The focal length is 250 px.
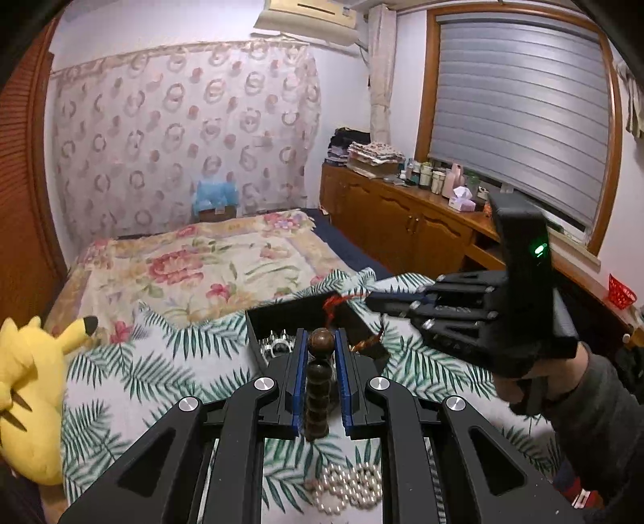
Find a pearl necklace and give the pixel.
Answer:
[350,488]

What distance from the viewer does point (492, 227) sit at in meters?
1.058

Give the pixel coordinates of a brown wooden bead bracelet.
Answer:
[319, 374]

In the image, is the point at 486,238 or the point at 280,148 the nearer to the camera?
the point at 486,238

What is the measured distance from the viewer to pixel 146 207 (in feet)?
5.098

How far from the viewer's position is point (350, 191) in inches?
75.31

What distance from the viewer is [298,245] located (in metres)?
1.196

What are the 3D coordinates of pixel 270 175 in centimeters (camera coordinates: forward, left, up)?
(195.5, 43.3, 83.3)

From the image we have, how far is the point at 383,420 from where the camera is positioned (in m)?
0.067

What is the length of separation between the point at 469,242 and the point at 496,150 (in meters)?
0.767

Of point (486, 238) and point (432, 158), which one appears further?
point (432, 158)

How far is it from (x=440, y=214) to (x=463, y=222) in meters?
0.161

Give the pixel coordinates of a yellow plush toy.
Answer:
[28,395]

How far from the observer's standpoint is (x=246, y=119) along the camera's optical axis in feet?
5.316

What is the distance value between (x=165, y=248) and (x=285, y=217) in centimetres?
71.6

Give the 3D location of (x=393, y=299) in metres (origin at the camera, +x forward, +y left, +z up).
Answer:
(0.201, -0.060, -0.021)

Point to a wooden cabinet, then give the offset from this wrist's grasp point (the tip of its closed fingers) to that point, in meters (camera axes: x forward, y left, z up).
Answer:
(403, 217), offset (1.373, -0.522, 0.399)

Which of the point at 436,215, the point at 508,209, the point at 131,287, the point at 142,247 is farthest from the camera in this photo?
the point at 436,215

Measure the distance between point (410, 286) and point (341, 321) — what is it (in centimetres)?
20.4

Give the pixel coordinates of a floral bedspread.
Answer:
(193, 262)

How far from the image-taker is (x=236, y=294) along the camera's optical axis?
0.828 m

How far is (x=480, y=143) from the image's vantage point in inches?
50.05

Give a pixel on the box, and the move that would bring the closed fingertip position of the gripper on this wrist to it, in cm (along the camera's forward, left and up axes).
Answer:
(289,314), offset (18.5, 4.1, -1.7)
